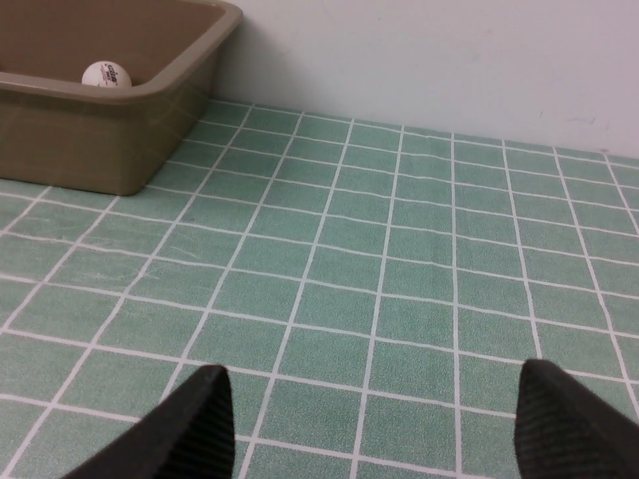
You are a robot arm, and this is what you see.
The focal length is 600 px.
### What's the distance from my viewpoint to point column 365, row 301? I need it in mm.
362

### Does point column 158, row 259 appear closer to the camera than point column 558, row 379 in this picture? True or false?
false

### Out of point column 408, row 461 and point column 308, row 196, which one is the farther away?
point column 308, row 196

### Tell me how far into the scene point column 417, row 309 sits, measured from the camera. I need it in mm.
358

